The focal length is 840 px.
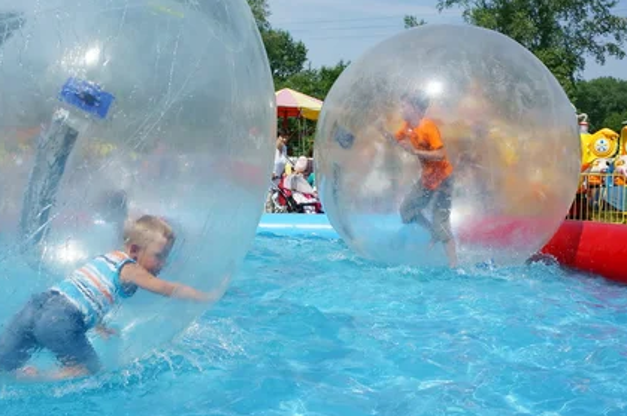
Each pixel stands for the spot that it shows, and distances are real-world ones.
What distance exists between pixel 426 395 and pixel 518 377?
54 centimetres

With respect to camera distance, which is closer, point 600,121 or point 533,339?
point 533,339

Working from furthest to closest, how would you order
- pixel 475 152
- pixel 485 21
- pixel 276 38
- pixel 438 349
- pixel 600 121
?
pixel 600 121 → pixel 276 38 → pixel 485 21 → pixel 475 152 → pixel 438 349

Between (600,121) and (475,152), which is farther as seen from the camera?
(600,121)

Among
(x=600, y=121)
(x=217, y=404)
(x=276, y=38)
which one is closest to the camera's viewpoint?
(x=217, y=404)

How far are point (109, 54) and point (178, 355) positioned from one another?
1.63 meters

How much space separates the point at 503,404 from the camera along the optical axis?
3555 mm

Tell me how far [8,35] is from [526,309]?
366cm

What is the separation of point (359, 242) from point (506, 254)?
1069mm

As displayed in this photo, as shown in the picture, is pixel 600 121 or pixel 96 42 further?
pixel 600 121

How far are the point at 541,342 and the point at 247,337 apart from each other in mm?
1565

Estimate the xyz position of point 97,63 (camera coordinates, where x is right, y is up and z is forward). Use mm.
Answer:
(-738, 495, 2860)

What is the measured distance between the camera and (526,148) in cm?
583

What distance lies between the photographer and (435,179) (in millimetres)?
5761

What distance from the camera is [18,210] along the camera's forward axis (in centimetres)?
276

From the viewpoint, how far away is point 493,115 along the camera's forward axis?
576 cm

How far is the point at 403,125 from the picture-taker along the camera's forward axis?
578 centimetres

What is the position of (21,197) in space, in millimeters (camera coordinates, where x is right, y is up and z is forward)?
(-970, 35, 2756)

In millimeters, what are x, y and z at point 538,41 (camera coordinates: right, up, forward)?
(8751, 6516, 33502)

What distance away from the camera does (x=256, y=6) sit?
36780mm

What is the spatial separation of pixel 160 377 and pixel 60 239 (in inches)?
41.9

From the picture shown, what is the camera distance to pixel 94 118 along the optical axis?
9.24ft

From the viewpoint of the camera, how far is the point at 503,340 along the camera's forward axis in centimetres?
454
